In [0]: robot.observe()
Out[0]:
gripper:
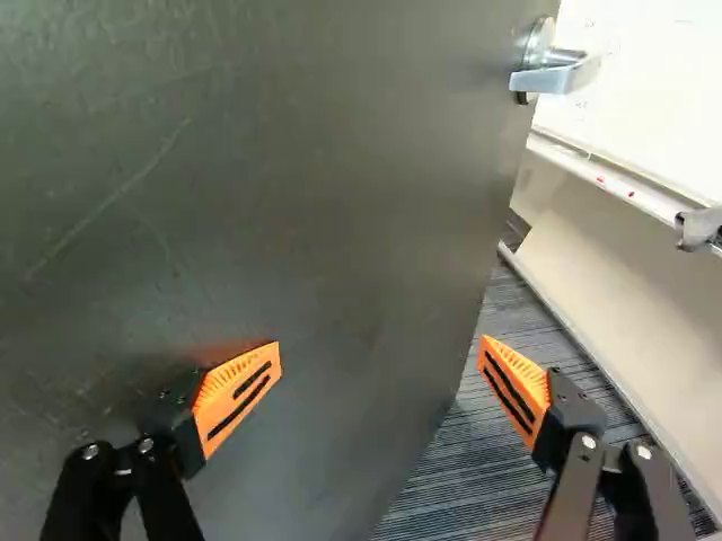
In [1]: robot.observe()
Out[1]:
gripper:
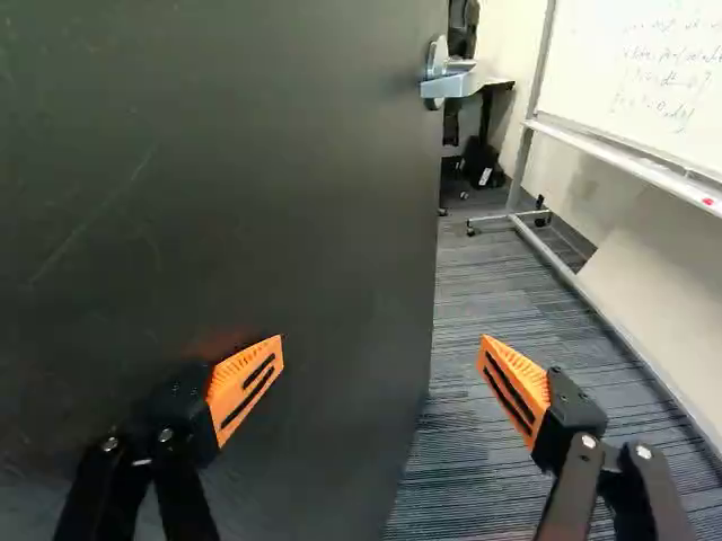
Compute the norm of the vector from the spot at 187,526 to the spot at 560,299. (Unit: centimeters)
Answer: 160.0
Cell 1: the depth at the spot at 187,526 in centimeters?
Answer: 7.6
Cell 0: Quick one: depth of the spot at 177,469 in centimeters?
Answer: 9.7
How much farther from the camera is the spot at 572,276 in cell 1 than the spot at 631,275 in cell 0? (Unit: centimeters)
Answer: 39.7
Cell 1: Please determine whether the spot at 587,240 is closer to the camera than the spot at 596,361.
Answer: no
